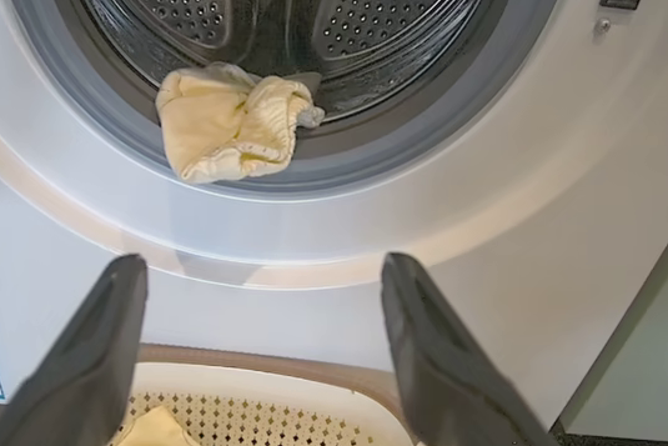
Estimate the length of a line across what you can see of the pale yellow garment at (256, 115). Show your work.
Real size ≈ 11.0 cm
Opposite edges: (163, 132), (314, 106)
Size in the image = sqrt((314 - 163)^2 + (132 - 106)^2) = 153 px
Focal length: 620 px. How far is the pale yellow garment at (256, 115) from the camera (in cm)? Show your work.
Depth = focal length * real size / size in the image = 620 * 11.0 / 153 = 44.6 cm
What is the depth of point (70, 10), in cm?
39.5
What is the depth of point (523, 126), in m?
0.407
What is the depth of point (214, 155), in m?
0.385
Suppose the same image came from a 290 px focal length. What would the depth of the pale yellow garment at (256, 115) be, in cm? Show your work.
Depth = focal length * real size / size in the image = 290 * 11.0 / 153 = 20.8 cm
